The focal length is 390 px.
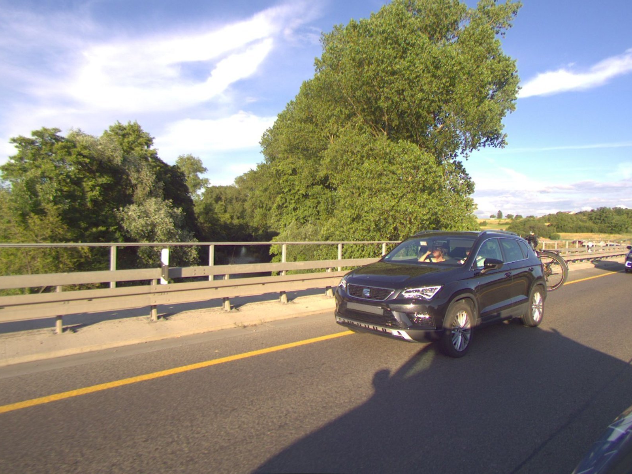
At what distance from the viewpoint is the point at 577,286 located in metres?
11.9

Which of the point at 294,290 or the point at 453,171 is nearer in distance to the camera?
the point at 294,290

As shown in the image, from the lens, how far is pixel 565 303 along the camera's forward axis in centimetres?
903

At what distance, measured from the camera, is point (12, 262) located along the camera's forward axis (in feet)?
104

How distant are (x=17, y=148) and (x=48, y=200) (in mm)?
9918

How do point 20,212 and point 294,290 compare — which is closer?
point 294,290

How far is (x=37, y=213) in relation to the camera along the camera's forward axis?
111 ft

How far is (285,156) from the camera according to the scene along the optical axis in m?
57.1

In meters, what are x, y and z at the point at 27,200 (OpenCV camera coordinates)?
(-24.22, -2.92, 32.34)

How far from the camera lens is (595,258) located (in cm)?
2329

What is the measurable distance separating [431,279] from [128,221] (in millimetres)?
41817

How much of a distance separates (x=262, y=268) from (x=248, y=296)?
3.58 ft

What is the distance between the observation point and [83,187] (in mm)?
38158

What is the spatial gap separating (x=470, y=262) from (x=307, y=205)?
61234mm

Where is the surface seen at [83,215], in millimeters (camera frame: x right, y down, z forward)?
(-23109, -2088, 38379)

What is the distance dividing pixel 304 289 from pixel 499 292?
486cm

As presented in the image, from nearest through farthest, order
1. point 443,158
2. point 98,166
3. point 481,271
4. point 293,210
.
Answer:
point 481,271 → point 443,158 → point 98,166 → point 293,210

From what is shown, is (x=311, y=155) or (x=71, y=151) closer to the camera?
(x=71, y=151)

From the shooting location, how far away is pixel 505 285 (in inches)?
230

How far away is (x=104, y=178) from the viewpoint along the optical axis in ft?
136

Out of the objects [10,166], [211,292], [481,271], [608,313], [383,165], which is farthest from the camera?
[10,166]

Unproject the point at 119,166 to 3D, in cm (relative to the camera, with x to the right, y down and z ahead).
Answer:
(-2195, -753, 4318)

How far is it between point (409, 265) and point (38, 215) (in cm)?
3806
